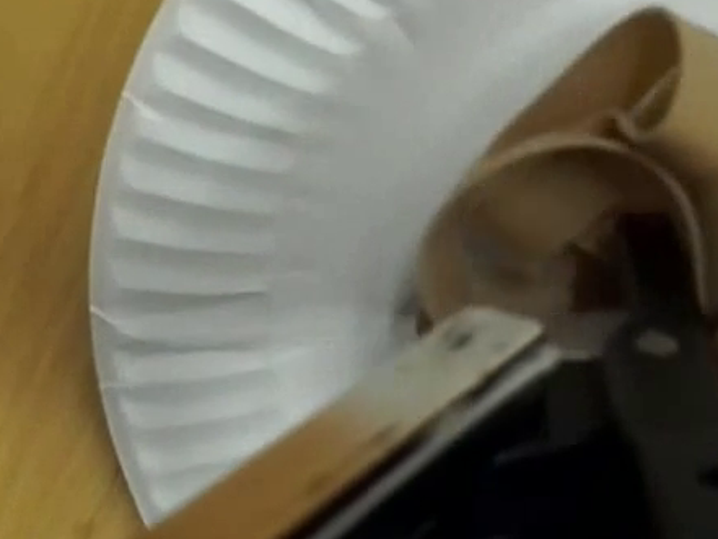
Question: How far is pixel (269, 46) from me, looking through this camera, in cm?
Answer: 19.0 centimeters.

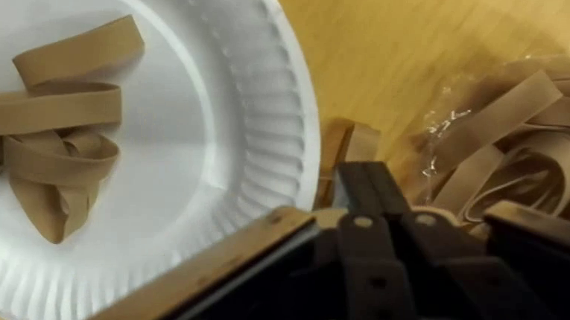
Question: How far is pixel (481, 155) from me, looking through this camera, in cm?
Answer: 22.9 centimeters.

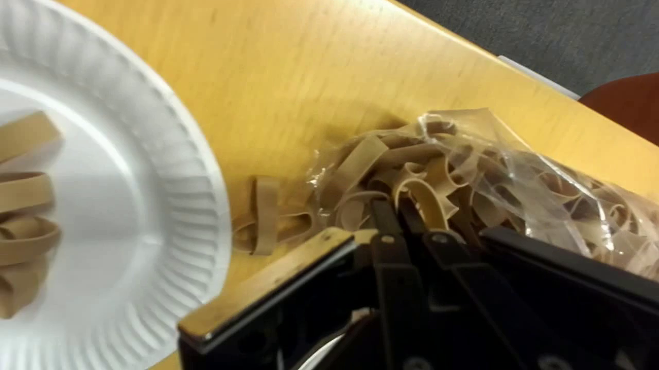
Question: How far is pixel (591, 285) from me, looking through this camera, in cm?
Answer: 10.1 centimeters.

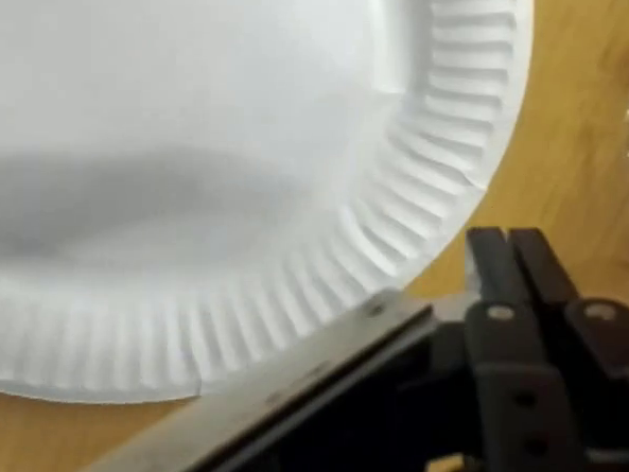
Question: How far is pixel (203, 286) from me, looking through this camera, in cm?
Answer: 26.0 centimeters.

